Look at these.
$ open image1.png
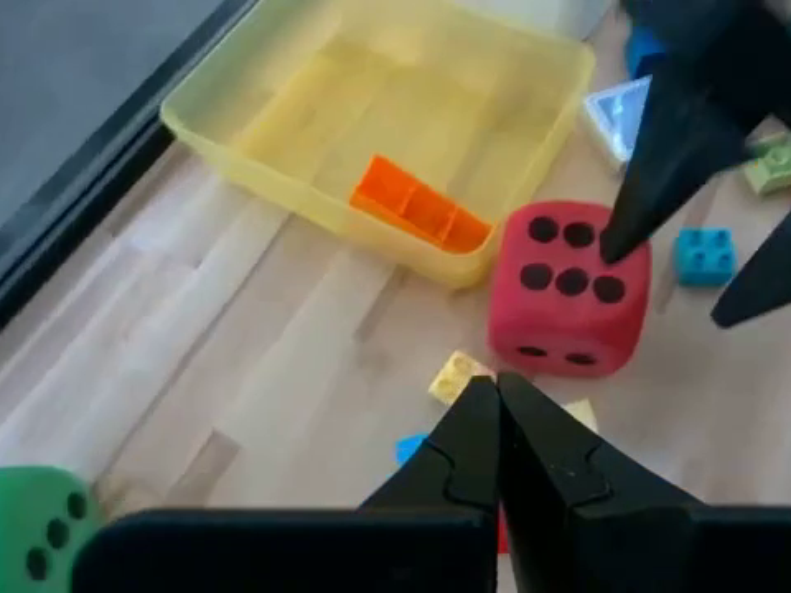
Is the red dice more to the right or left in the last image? right
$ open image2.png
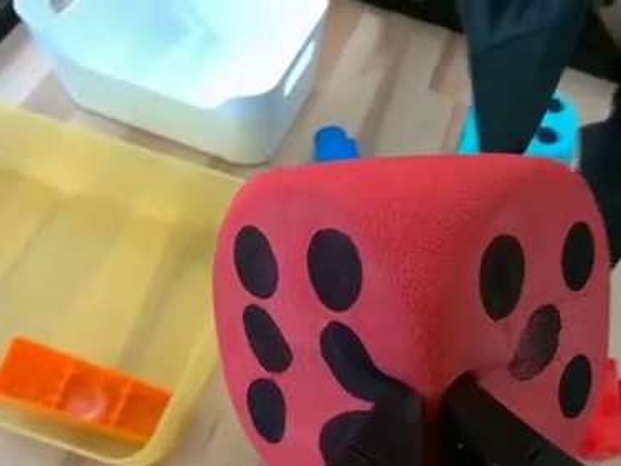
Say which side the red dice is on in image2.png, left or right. right
